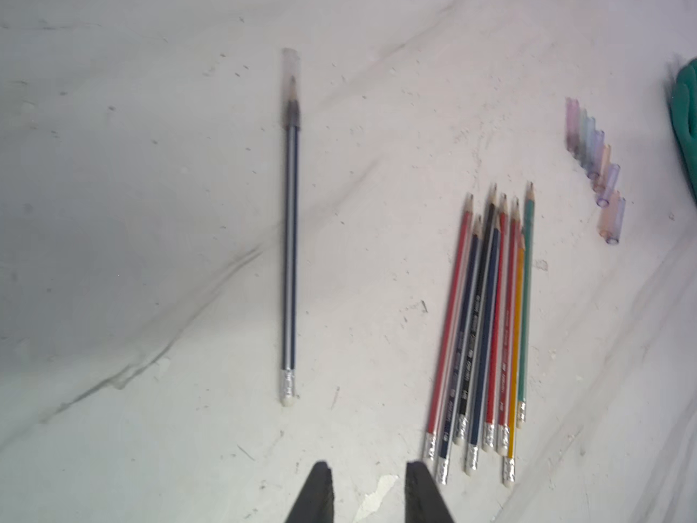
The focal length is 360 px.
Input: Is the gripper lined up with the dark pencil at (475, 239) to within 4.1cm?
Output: no
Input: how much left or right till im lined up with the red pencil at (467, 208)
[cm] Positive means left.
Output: -7.2
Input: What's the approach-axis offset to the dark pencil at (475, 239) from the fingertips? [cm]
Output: 20.0
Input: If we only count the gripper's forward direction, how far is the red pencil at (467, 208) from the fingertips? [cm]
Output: 21.2
